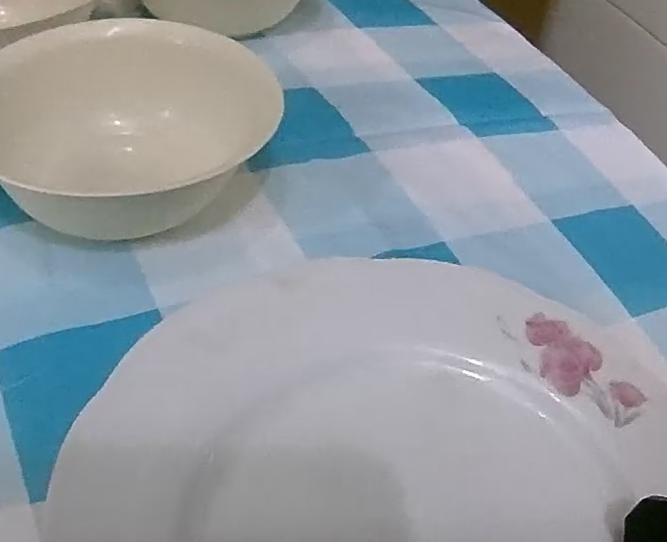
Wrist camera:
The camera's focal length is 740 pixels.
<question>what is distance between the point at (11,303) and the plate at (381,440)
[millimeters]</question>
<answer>Roughly 130 mm.</answer>
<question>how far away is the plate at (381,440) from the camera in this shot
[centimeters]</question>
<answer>Its depth is about 17.3 cm.</answer>
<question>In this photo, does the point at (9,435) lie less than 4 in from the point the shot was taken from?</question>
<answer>nope</answer>
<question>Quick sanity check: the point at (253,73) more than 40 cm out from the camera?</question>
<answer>nope</answer>
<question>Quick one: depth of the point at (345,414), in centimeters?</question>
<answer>17.5 cm.</answer>
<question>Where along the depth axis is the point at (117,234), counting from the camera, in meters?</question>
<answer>About 0.236 m.</answer>
